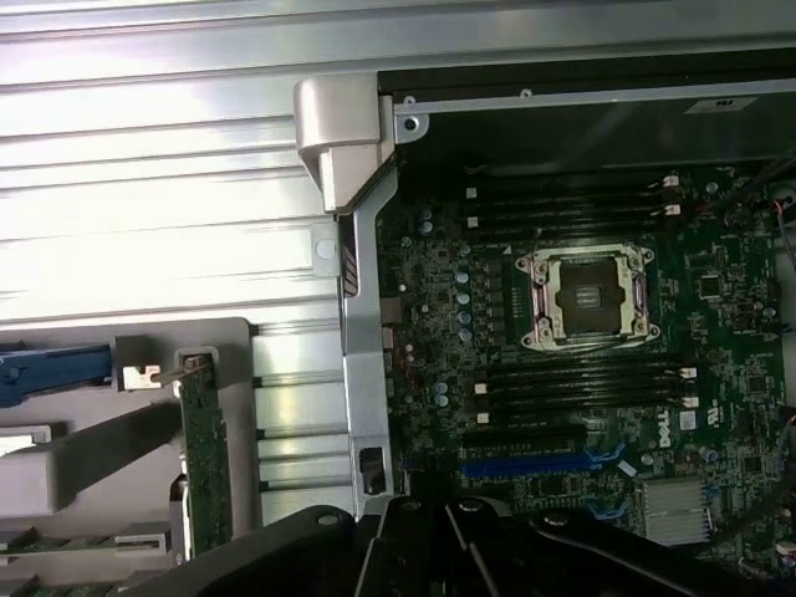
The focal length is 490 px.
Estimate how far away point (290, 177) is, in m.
0.37
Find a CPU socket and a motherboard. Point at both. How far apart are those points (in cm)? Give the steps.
CPU socket: at (587, 289), depth ≈ 35.3 cm
Motherboard: at (581, 328), depth ≈ 35.3 cm
Offset in the image plane ≈ 2.9 cm
Depth offset = 35.3 − 35.3 = 0.0 cm
Straight-line distance = √(offset in the image plane² + depth offset²) = √(2.9² + 0.0²) = 2.9 cm
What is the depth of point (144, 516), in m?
0.36
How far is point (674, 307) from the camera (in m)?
0.36
